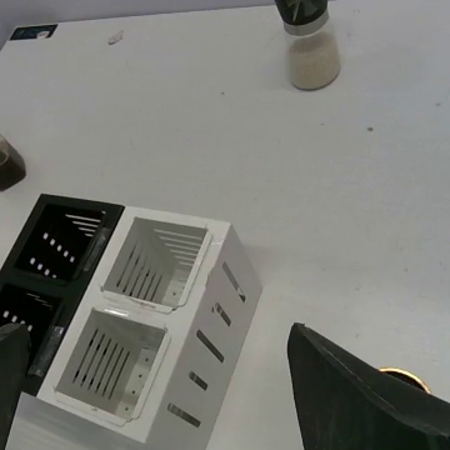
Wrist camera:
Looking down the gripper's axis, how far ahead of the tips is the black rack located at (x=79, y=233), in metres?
0.298 m.
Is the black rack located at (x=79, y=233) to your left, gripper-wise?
Yes.
